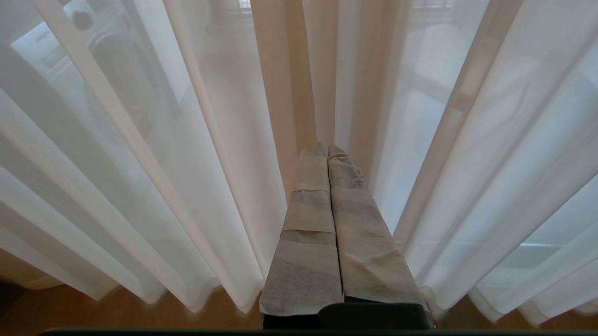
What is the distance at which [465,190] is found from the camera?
0.669 meters

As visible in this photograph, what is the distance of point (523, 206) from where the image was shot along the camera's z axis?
26.32 inches

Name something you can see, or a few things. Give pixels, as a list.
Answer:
- wooden floor (93,312)

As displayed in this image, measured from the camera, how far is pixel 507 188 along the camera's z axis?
656mm

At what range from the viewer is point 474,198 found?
2.209 ft

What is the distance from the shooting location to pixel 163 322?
43.58 inches

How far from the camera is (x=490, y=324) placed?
103.2cm

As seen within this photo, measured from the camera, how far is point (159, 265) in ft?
3.122
